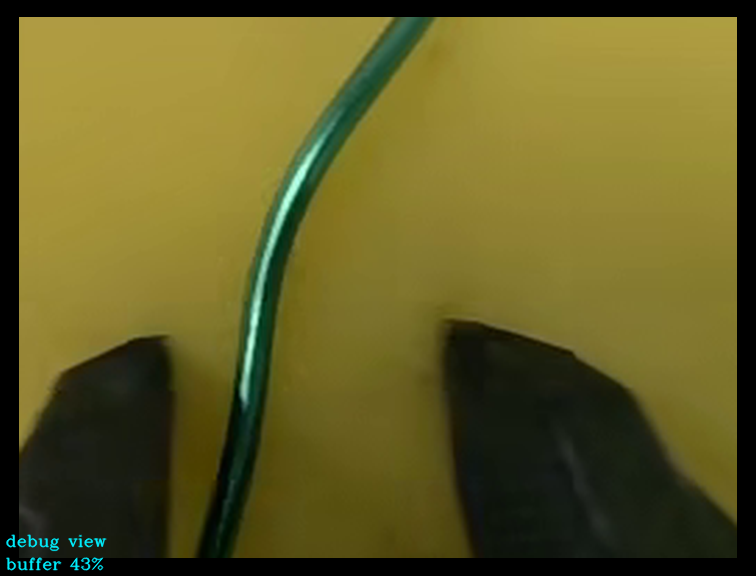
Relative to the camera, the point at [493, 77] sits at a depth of 10.9 cm.
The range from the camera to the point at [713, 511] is 7.6 cm.
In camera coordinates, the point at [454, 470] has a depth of 9.9 cm.
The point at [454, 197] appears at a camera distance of 10.6 cm.
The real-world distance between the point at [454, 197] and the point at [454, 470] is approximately 2.6 cm.
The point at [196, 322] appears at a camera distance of 10.4 cm.
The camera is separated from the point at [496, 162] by 10.7 cm.
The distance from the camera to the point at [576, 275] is 10.6 cm.
